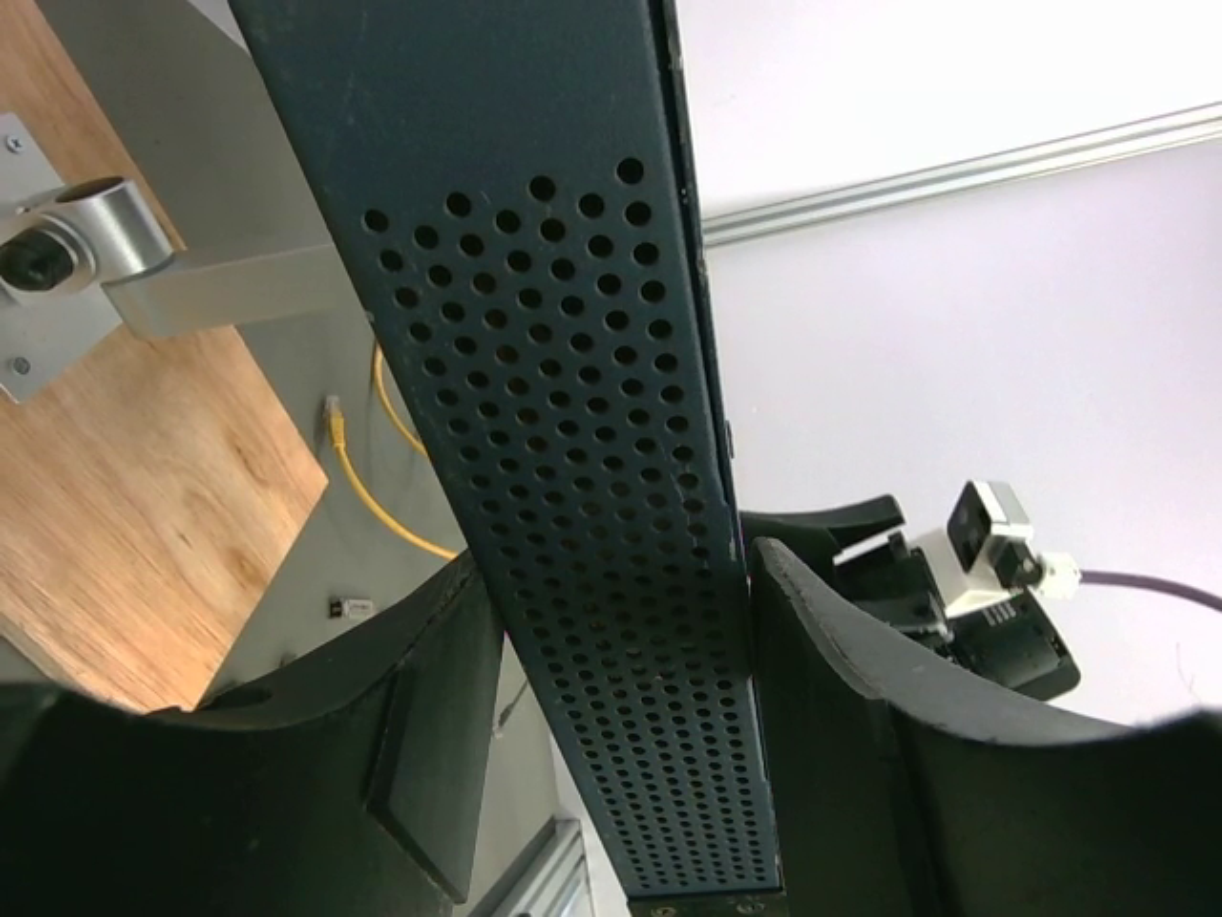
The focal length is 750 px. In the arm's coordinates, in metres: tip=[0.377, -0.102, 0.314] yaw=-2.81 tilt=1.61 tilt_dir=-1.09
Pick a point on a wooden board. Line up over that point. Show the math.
Wooden board: pixel (163, 482)
Where the gripper would land: left of the picture
Error right in the picture ≈ 0.071 m
Error up in the picture ≈ 0.185 m
Picture right, in the arm's axes = (cos(yaw), sin(yaw)) = (cos(-2.81), sin(-2.81)) = (-0.946, -0.326)
Picture up, in the arm's axes = (-sin(yaw), cos(yaw)) = (0.326, -0.946)
Move = error right × picture right + error up × picture up = 0.071 × (-0.946, -0.326) + 0.185 × (0.326, -0.946) = (-0.007, -0.198) m
New position = tip + move = (0.377, -0.102) + (-0.007, -0.198) = (0.370, -0.300) m
Length of the move = √((-0.007)² + (-0.198)²) = 0.198 m
Lined up before moving (within 0.02 m)? 0.198 ≥ 0.02, so no
